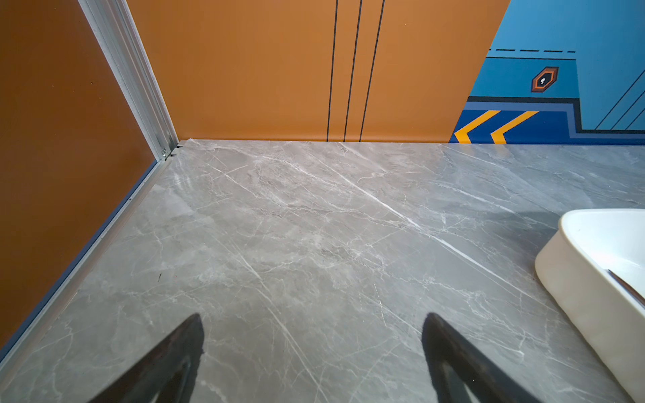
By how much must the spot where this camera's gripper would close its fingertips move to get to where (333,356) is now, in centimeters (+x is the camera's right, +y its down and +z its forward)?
(1.6, 7.9, 10.4)

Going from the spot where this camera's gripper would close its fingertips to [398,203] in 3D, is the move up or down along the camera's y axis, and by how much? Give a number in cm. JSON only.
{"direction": "up", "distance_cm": 4.4}

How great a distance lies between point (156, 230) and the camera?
0.29 metres

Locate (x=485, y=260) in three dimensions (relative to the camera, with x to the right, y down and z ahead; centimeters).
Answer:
(20.5, 7.1, 27.3)

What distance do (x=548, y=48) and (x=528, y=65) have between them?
0.03 meters

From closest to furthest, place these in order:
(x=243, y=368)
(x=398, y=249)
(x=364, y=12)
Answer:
(x=243, y=368) < (x=398, y=249) < (x=364, y=12)

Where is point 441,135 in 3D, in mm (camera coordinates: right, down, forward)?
(280, -131, 503)

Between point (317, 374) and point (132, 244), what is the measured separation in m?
0.25

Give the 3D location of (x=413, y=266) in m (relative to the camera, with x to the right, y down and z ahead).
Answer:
(0.113, 0.075, 0.264)

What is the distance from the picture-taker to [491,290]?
245 millimetres

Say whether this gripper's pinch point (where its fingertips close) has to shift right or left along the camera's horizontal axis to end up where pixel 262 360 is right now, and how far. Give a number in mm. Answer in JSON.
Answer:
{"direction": "left", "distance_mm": 45}

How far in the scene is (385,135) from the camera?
50.0 cm

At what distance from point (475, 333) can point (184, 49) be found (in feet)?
1.78

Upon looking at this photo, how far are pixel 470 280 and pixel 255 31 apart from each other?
45.4 cm

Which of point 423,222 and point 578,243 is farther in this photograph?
point 423,222

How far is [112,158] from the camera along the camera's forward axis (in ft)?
1.14

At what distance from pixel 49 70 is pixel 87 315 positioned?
10.39 inches

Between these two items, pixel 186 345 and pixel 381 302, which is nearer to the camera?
pixel 186 345

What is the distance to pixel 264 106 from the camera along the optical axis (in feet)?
1.47

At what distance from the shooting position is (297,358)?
0.20 metres

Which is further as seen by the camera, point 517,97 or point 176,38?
point 517,97

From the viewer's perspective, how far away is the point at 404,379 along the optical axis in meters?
0.19

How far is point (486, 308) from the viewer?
0.23 metres

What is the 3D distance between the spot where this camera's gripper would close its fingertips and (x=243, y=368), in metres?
0.14

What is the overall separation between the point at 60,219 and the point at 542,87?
0.81m

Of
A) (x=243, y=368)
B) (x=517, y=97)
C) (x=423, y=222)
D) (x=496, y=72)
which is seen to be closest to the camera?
(x=243, y=368)

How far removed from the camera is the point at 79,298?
0.22 m
